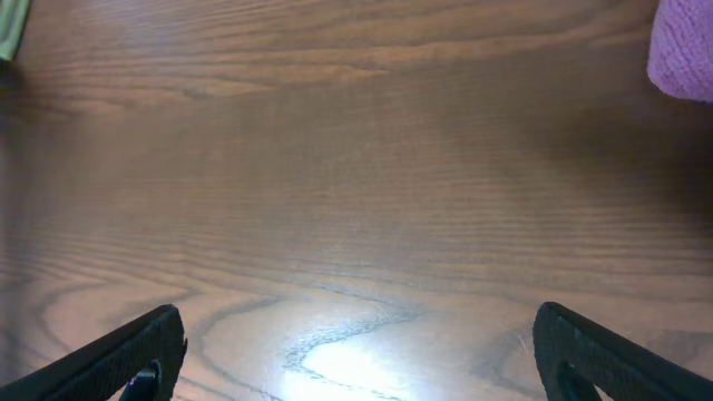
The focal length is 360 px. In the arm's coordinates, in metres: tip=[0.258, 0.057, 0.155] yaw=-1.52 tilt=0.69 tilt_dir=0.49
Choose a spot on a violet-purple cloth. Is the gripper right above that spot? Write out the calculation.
Violet-purple cloth: at (682, 35)
Going straight down, the gripper lands at: (433, 291)
Offset right in the image: about 0.148 m
Offset up in the image: about 0.147 m
Image right, in the arm's axes = (cos(yaw), sin(yaw)) = (cos(-1.52), sin(-1.52)) = (0.051, -0.999)
Image up, in the arm's axes = (-sin(yaw), cos(yaw)) = (0.999, 0.051)
Move = offset right * image right + offset up * image up = 0.148 * (0.051, -0.999) + 0.147 * (0.999, 0.051) = (0.154, -0.140) m
Goal = tip + move = (0.258, 0.057) + (0.154, -0.140) = (0.412, -0.083) m
Length of the move = sqrt(0.154^2 + (-0.140)^2) = 0.208 m
Lined up (within 0.02 m)? 0.208 >= 0.02, so no
